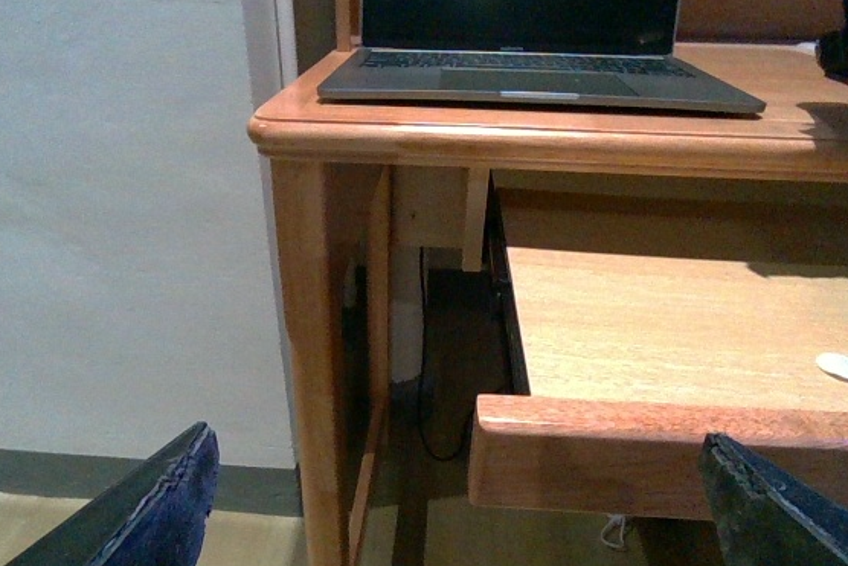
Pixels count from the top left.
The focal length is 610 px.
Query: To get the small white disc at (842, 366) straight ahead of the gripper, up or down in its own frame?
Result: It's down.
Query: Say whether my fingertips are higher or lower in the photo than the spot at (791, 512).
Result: The fingertips are higher in the photo.
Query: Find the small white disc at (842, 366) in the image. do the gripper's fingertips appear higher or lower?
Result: In the image, the gripper's fingertips appear lower than the small white disc at (842, 366).
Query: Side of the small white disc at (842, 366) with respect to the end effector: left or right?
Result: Confirmed: right.
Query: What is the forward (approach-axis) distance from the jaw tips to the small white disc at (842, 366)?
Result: Roughly 0.167 meters.
